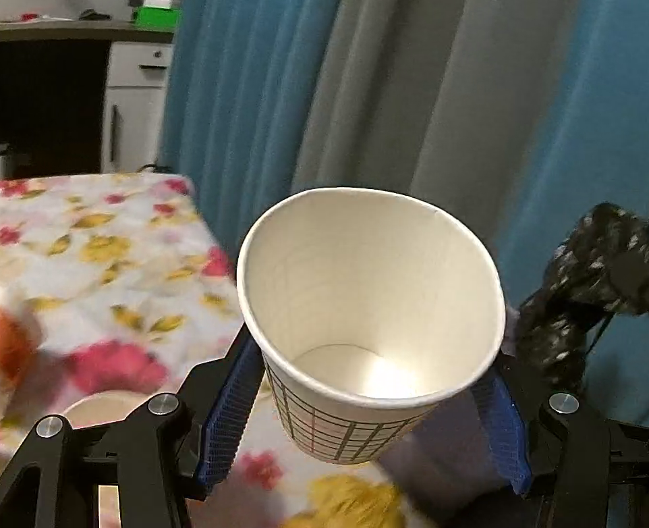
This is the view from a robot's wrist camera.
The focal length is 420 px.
**Identify the one closer to the camera: point (160, 22) or the floral worktop at pixel (133, 265). Reply in plain English.**
It's the floral worktop at pixel (133, 265).

**How far is point (71, 321) from where the picture was taken? Use inches. Reply in plain English.**
Maybe 12.3 inches.

**Find the distance between point (69, 366) and the camera. Use inches. Reply in plain English.**
Its depth is about 10.8 inches.

**Depth order question: does point (224, 5) come after point (19, 256) going away from the camera?**
yes

**From the camera, how far is point (256, 456)? Use inches. Reply in plain English.**
About 10.3 inches from the camera.

**Report the depth value at point (213, 312). Use inches. Reply in plain English.**
It's roughly 14.8 inches from the lens.

**What is the Euclidean distance between the floral worktop at pixel (133, 265) and point (69, 366)? Use inches. Reply in plain English.**
approx 5.9 inches

**Let me check the distance from point (71, 321) to point (213, 312). Use inches. Reply in plain English.**
~5.4 inches

